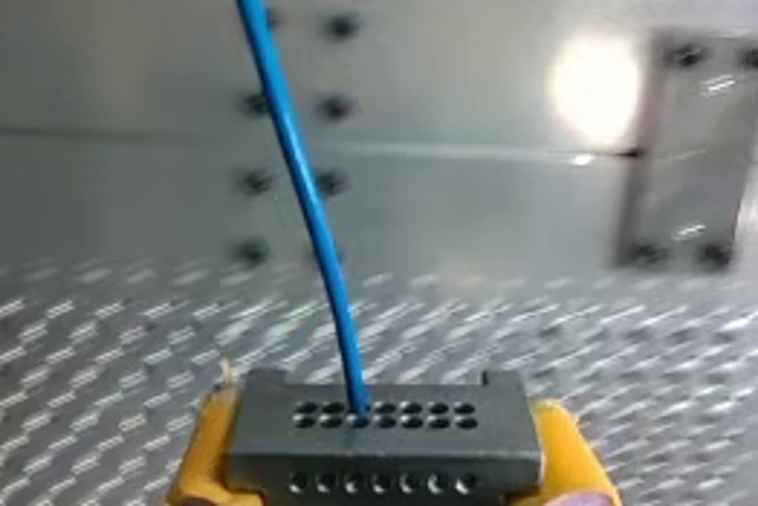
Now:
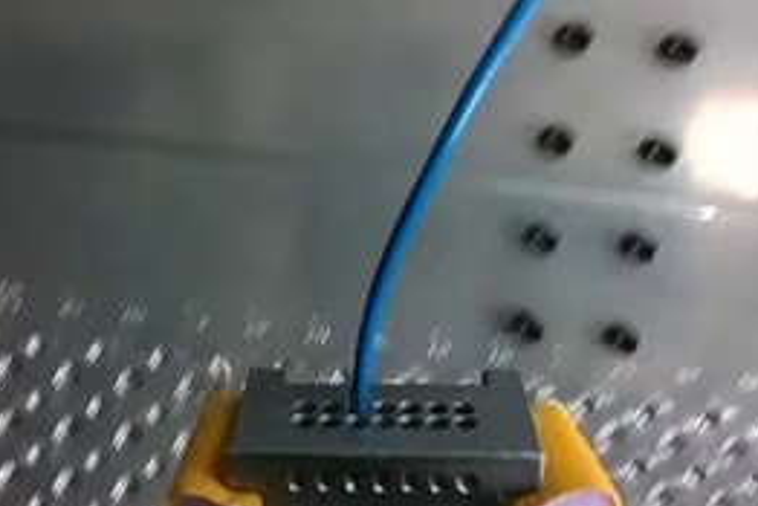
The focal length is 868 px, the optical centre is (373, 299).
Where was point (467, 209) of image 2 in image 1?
[199, 162]
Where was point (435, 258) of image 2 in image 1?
[179, 203]
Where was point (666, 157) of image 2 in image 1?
[345, 110]
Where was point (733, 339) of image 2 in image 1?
[417, 246]
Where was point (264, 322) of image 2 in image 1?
[48, 266]
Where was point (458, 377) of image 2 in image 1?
[212, 295]
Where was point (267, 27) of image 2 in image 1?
[16, 29]
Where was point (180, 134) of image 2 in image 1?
out of view
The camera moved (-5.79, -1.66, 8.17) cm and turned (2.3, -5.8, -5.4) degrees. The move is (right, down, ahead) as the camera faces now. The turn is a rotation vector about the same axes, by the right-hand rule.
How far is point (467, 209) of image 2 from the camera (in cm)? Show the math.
Match in image 1: (199, 162)
Lens distortion: small
Corrected for the turn = (199, 162) rotated by (-2.3, 5.8, 5.4) degrees = (301, 188)
Parallax in x = 301 - 467 = -166 px
Pixels from centre = 301 - 373 = -72 px
Depth = (focal length * move right - pixels from centre * move ahead) / parallax = (868 * (-5.79) - (-72) * 8.17) / (-166) = (-5025.72 - (-588.24)) / (-166) = -4437.48 / (-166) = 26.7 cm
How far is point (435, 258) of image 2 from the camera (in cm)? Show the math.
Match in image 1: (179, 203)
Lens distortion: small
Corrected for the turn = (179, 203) rotated by (-2.3, 5.8, 5.4) degrees = (278, 226)
Parallax in x = 278 - 435 = -157 px
Pixels from centre = 278 - 373 = -95 px
Depth = (focal length * move right - pixels from centre * move ahead) / parallax = (868 * (-5.79) - (-95) * 8.17) / (-157) = (-5025.72 - (-776.15)) / (-157) = -4249.57 / (-157) = 27.1 cm
